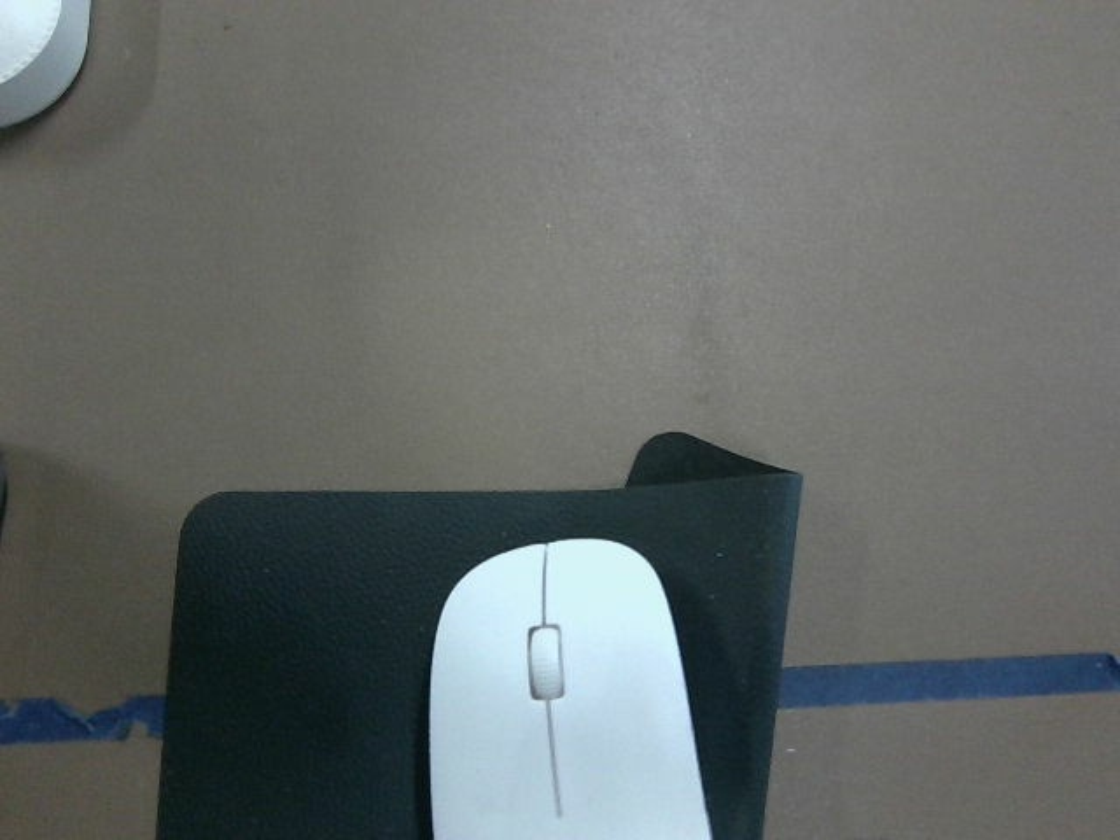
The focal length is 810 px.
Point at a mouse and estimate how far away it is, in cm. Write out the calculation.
Location: (562, 739)
Edges: (431, 689), (686, 689)
Span in the image = 686 − 431 = 255 px
True span ≈ 5.5 cm
Distance = focal length × true span ÷ span in the image = 810 × 5.5 ÷ 255 = 17.5 cm
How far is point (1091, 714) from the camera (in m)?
0.204
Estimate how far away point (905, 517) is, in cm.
21.1
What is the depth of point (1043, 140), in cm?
23.8
